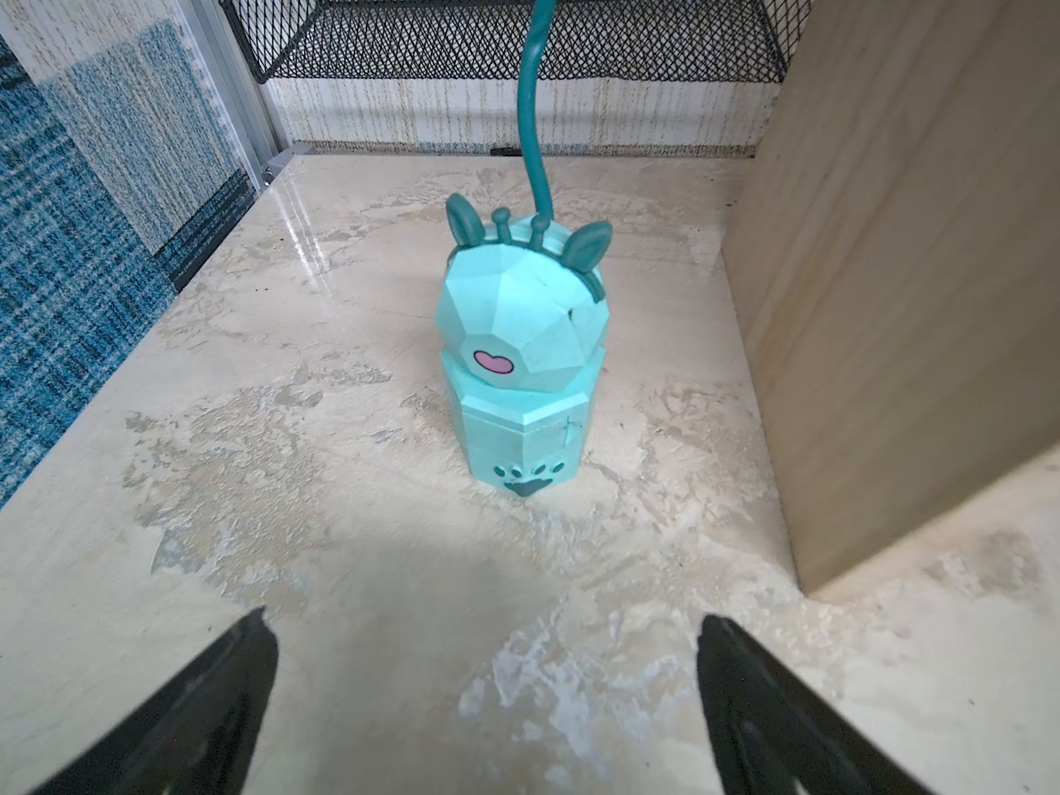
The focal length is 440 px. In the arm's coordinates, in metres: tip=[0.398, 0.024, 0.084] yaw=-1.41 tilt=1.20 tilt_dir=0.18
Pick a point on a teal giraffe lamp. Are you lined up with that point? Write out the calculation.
Teal giraffe lamp: at (520, 344)
Where the gripper would land if lowered vertically: (501, 695)
Error right in the image ≈ 0.011 m
Error up in the image ≈ 0.071 m
Image right, in the arm's axes = (cos(yaw), sin(yaw)) = (cos(-1.41), sin(-1.41)) = (0.160, -0.987)
Image up, in the arm's axes = (-sin(yaw), cos(yaw)) = (0.987, 0.160)
Move = error right × image right + error up × image up = 0.011 × (0.160, -0.987) + 0.071 × (0.987, 0.160) = (0.072, 0.001) m
Goal = tip + move = (0.398, 0.024) + (0.072, 0.001) = (0.470, 0.025) m
Distance to move = √(0.072² + 0.001²) = 0.072 m
Lined up (within 0.02 m)? 0.072 ≥ 0.02, so no
